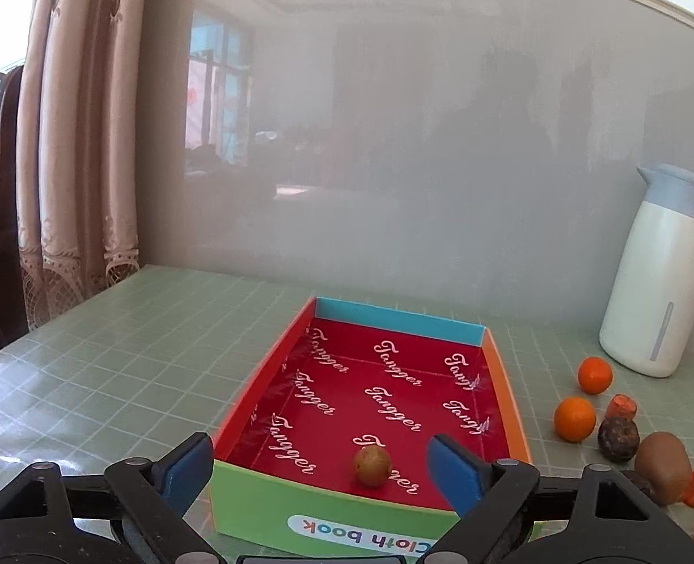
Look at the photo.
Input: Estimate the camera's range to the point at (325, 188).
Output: 60.3 cm.
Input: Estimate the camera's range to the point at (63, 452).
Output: 22.5 cm.
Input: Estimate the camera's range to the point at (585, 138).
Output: 50.5 cm.
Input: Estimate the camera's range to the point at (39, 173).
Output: 50.4 cm.
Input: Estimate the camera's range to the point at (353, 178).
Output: 59.1 cm.
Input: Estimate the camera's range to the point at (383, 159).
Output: 57.7 cm.
